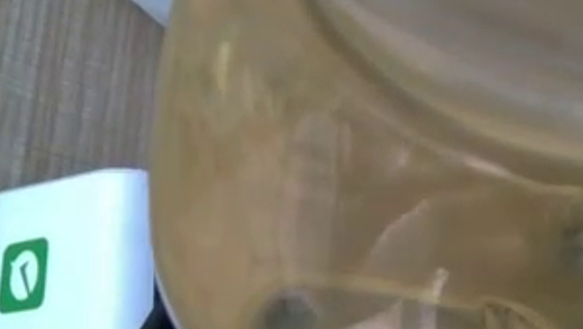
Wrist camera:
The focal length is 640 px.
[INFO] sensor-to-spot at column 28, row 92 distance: 21.6 cm
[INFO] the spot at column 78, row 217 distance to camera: 16.8 cm
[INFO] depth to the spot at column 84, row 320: 15.6 cm
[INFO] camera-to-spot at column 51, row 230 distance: 17.1 cm
